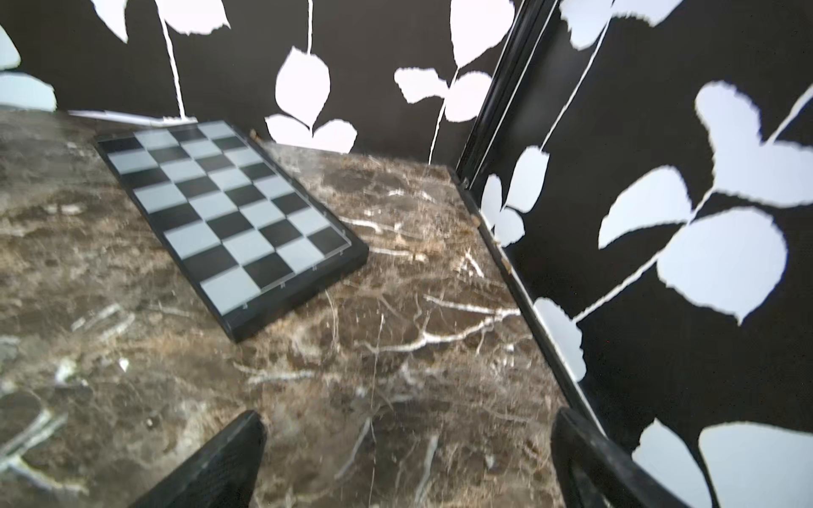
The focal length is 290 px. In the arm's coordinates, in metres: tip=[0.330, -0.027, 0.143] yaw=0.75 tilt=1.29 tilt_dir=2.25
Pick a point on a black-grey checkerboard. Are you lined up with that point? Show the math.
Black-grey checkerboard: at (258, 246)
Where the gripper would land if lowered vertically: (353, 502)
Offset right in the picture ≈ -0.115 m
Offset up in the picture ≈ 0.164 m
Picture right, in the arm's axes = (cos(yaw), sin(yaw)) = (cos(0.75), sin(0.75)) = (0.732, 0.682)
Picture up, in the arm's axes = (-sin(yaw), cos(yaw)) = (-0.682, 0.732)
Move = offset right × picture right + offset up × picture up = -0.115 × (0.732, 0.682) + 0.164 × (-0.682, 0.732) = (-0.196, 0.042) m
Goal = tip + move = (0.330, -0.027) + (-0.196, 0.042) = (0.134, 0.015) m
Distance to move = √((-0.196)² + 0.042²) = 0.200 m
Lined up (within 0.02 m)? 0.200 ≥ 0.02, so no
